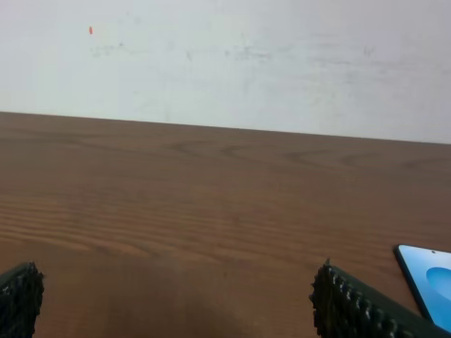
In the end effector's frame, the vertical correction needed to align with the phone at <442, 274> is 15.6 cm down.
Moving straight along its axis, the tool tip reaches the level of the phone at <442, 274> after 16.0 cm.
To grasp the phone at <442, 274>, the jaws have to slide right.
